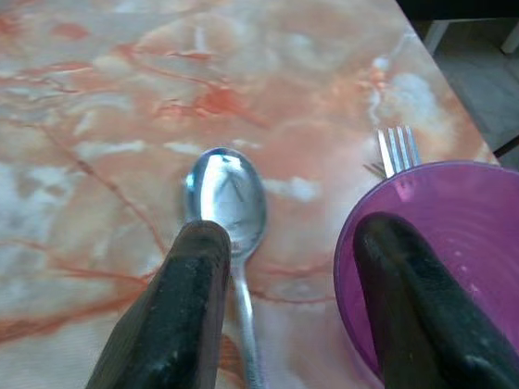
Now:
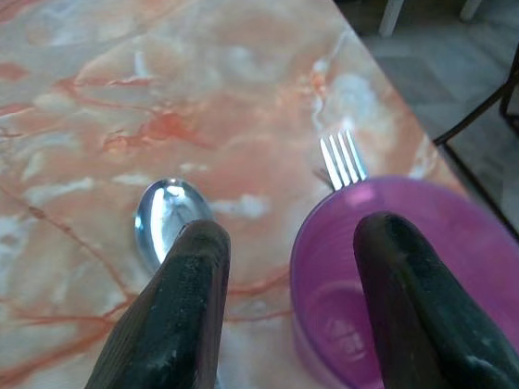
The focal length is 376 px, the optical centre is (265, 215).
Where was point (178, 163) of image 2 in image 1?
[231, 137]
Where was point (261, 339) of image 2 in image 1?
[303, 323]
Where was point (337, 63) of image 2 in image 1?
[398, 62]
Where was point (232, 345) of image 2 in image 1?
[271, 325]
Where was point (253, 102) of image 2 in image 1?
[310, 89]
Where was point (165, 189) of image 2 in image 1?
[222, 156]
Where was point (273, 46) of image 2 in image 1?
[334, 38]
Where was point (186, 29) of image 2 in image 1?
[248, 12]
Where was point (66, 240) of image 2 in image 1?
[111, 198]
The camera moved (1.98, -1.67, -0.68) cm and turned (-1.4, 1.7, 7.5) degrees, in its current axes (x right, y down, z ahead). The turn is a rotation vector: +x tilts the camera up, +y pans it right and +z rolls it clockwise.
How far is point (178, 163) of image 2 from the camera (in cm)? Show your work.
Match in image 1: (231, 137)
Lens distortion: small
Without the rotation = (231, 137) rotated by (1.4, -1.7, -7.5) degrees = (209, 133)
Shift in x = 209 - 178 = 31 px
Pixels from centre = 209 - 265 = -56 px
Depth = (focal length * move right - pixels from centre * move ahead) / shift = (376 * 1.98 - (-56) * (-0.68)) / 31 = (744.48 - 38.08) / 31 = 706.4 / 31 = 22.8 cm
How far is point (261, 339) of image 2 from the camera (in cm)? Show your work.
Match in image 1: (303, 323)
Lens distortion: small
Without the rotation = (303, 323) rotated by (1.4, -1.7, -7.5) degrees = (305, 308)
Shift in x = 305 - 261 = 44 px
Pixels from centre = 305 - 265 = 40 px
Depth = (focal length * move right - pixels from centre * move ahead) / shift = (376 * 1.98 - 40 * (-0.68)) / 44 = (744.48 - (-27.2)) / 44 = 771.68 / 44 = 17.5 cm
